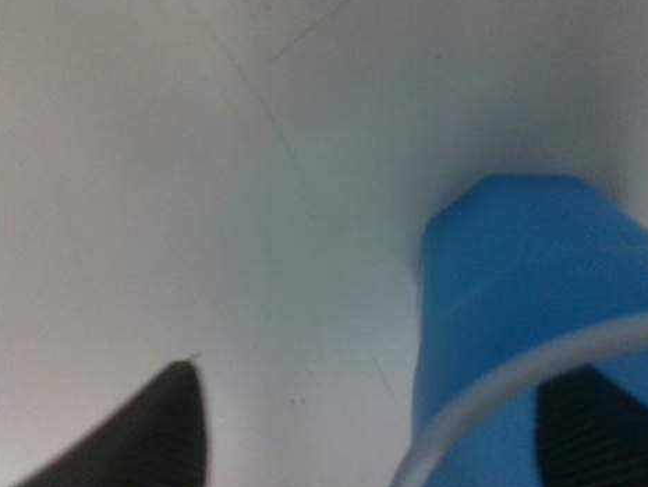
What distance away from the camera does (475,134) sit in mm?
130

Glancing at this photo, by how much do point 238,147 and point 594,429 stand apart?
85mm

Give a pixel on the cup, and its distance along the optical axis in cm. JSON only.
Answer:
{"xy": [559, 283], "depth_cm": 12.2}

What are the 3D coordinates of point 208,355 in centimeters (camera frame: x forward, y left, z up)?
(15.9, 2.9, -2.8)

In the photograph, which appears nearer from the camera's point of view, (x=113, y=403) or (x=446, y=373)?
(x=446, y=373)

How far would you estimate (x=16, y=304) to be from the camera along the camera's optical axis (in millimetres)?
155

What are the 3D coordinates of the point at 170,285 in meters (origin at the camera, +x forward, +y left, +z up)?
(0.150, 0.036, -0.010)

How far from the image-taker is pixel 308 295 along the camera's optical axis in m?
0.150

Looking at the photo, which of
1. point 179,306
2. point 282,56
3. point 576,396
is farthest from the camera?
point 179,306

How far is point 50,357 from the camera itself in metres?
0.162

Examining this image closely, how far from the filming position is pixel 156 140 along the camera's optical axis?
0.133 meters

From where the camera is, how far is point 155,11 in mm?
121

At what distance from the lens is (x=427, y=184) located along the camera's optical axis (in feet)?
0.444

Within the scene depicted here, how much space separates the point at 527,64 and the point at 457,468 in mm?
95

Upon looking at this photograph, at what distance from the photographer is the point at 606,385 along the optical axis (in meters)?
0.098

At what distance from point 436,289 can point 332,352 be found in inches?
1.38

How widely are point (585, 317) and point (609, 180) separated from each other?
32 mm

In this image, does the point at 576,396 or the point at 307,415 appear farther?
the point at 307,415
